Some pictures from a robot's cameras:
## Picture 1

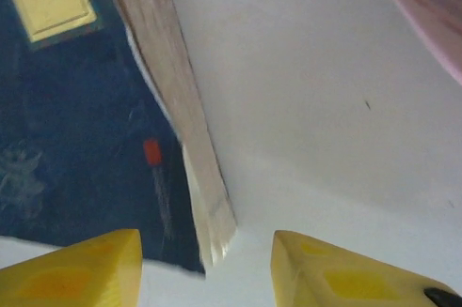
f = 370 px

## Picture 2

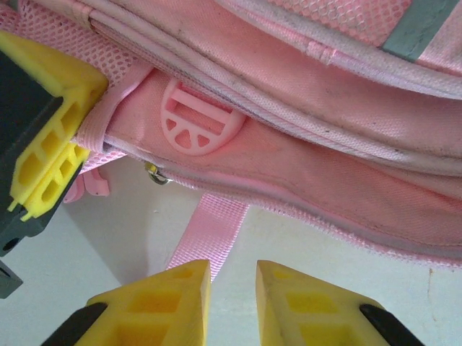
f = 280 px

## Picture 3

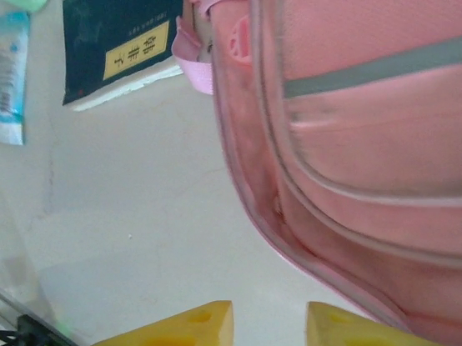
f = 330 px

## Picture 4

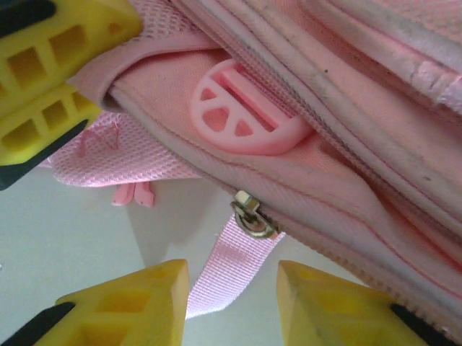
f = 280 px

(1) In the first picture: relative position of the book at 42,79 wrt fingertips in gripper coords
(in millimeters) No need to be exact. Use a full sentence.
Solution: In the tool frame, the book at 42,79 is offset from the fingertips by 54 mm to the left, 29 mm up and 44 mm forward.
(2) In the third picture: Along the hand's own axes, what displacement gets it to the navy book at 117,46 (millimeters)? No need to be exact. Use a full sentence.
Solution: The gripper-frame move from the fingertips to the navy book at 117,46 is 150 mm to the left, 65 mm up and 283 mm forward.
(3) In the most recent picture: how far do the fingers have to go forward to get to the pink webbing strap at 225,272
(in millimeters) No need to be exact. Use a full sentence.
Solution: For the fingertips to be even with the pink webbing strap at 225,272, the arm must advance 24 mm.
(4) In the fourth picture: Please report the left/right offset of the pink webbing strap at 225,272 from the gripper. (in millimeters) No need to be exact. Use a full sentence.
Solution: Measured left/right from the fingertips, the pink webbing strap at 225,272 sits 3 mm to the left.
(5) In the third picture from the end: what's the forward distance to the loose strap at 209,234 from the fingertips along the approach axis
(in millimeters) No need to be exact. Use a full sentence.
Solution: The gripper's remaining advance to be level with the loose strap at 209,234 is 47 mm.
